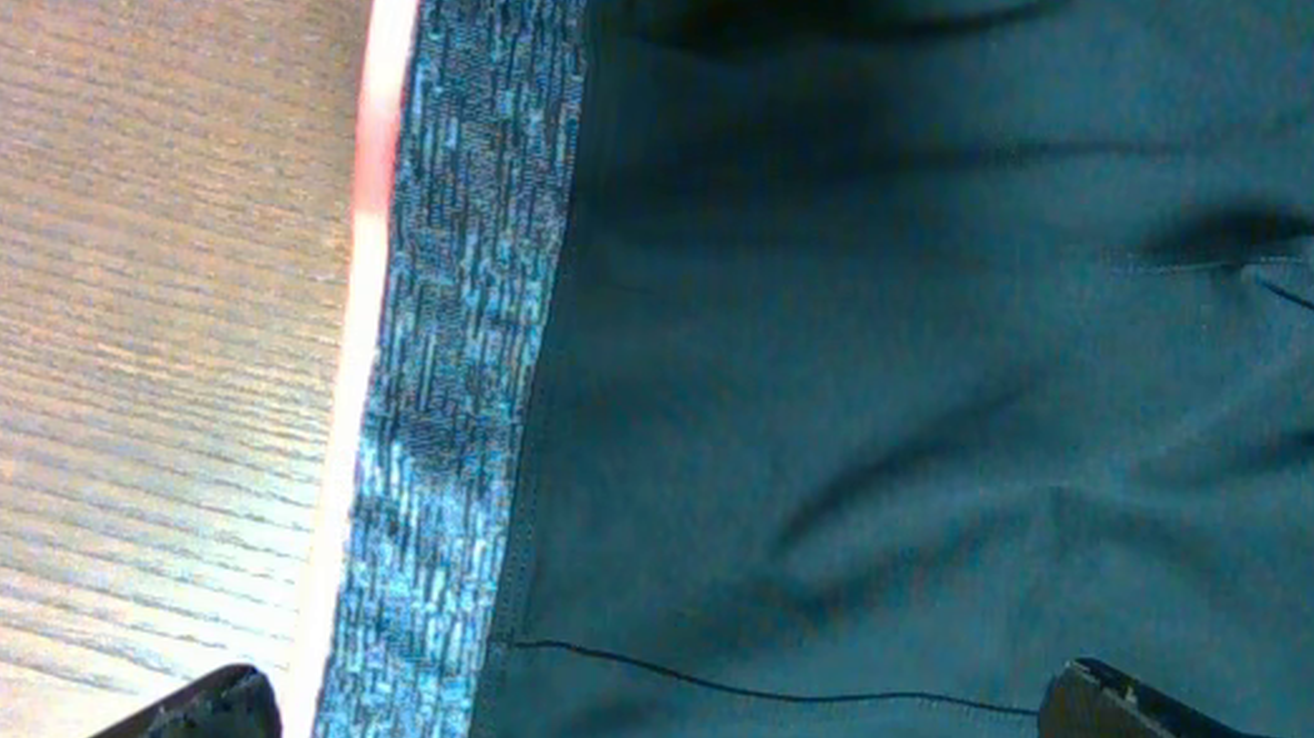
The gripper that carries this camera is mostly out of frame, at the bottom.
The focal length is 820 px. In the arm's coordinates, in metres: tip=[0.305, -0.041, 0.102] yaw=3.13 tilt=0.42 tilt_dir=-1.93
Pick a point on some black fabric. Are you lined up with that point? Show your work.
Black fabric: pixel (995, 411)
Where the gripper would land: (591, 527)
Offset right in the picture ≈ 0.108 m
Offset up in the picture ≈ 0.028 m
Picture right, in the arm's axes = (cos(yaw), sin(yaw)) = (cos(3.13), sin(3.13)) = (-1.000, 0.012)
Picture up, in the arm's axes = (-sin(yaw), cos(yaw)) = (-0.012, -1.000)
Move = offset right · picture right + offset up · picture up = 0.108 · (-1.000, 0.012) + 0.028 · (-0.012, -1.000) = (-0.108, -0.027) m
Goal = tip + move = (0.305, -0.041) + (-0.108, -0.027) = (0.197, -0.068) m
Distance to move = √((-0.108)² + (-0.027)²) = 0.111 m
Lined up (within 0.02 m)? 0.111 ≥ 0.02, so no
